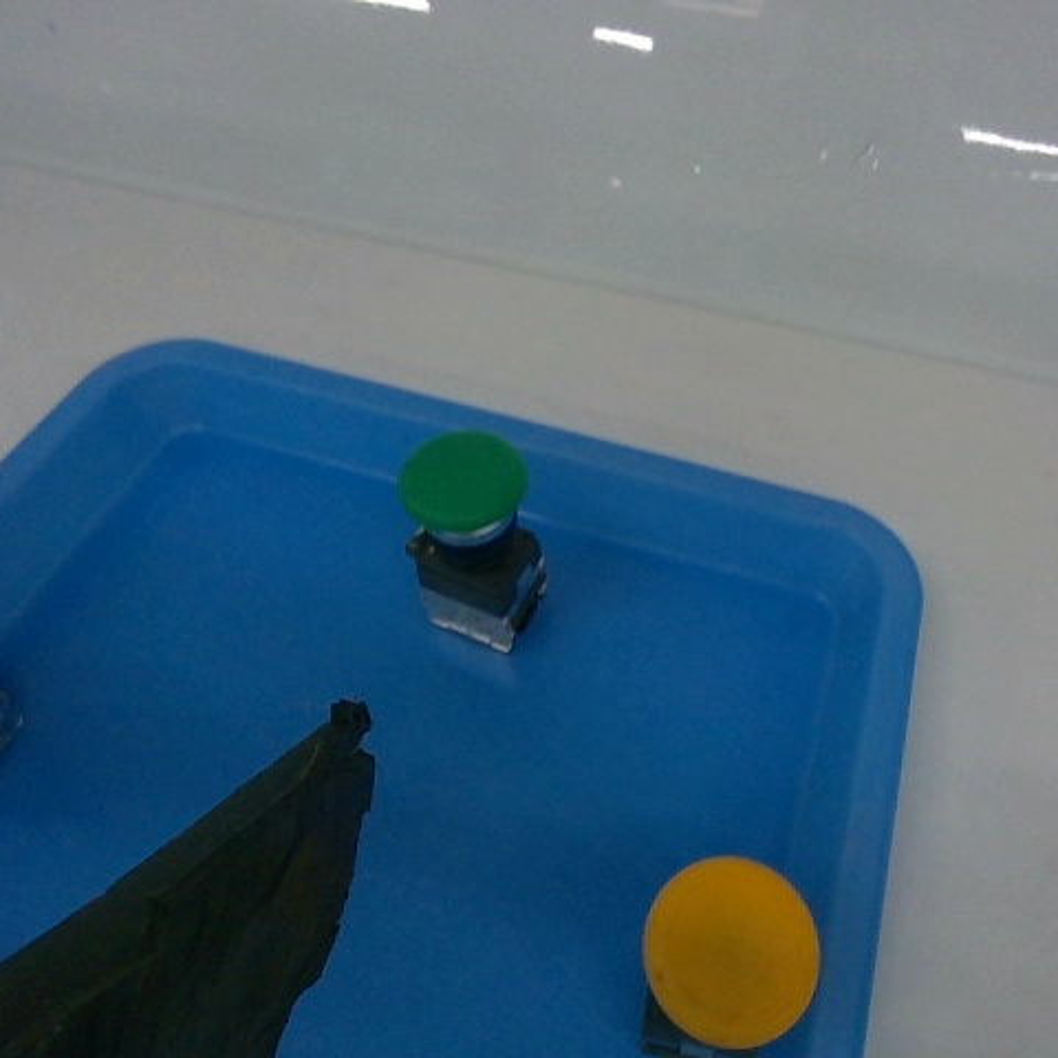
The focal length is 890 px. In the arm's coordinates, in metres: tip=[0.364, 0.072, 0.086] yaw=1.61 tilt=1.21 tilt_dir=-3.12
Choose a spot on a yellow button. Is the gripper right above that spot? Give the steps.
Yellow button: pixel (728, 955)
Where the gripper would land: (668, 987)
Offset right in the picture ≈ 0.013 m
Offset up in the picture ≈ 0.006 m
Picture right, in the arm's axes = (cos(yaw), sin(yaw)) = (cos(1.61), sin(1.61)) = (-0.039, 0.999)
Picture up, in the arm's axes = (-sin(yaw), cos(yaw)) = (-0.999, -0.039)
Move = offset right × picture right + offset up × picture up = 0.013 × (-0.039, 0.999) + 0.006 × (-0.999, -0.039) = (-0.007, 0.013) m
Target = tip + move = (0.364, 0.072) + (-0.007, 0.013) = (0.357, 0.085) m
Distance to move = √((-0.007)² + 0.013²) = 0.015 m
Lined up (within 0.02 m)? 0.015 < 0.02, so yes
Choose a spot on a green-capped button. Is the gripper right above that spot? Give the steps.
Green-capped button: pixel (463, 488)
Where the gripper would land: (668, 987)
Offset right in the picture ≈ -0.064 m
Offset up in the picture ≈ 0.137 m
Picture right, in the arm's axes = (cos(yaw), sin(yaw)) = (cos(1.61), sin(1.61)) = (-0.039, 0.999)
Picture up, in the arm's axes = (-sin(yaw), cos(yaw)) = (-0.999, -0.039)
Move = offset right × picture right + offset up × picture up = -0.064 × (-0.039, 0.999) + 0.137 × (-0.999, -0.039) = (-0.134, -0.069) m
Target = tip + move = (0.364, 0.072) + (-0.134, -0.069) = (0.230, 0.003) m
Distance to move = √((-0.134)² + (-0.069)²) = 0.151 m
Lined up (within 0.02 m)? 0.151 ≥ 0.02, so no
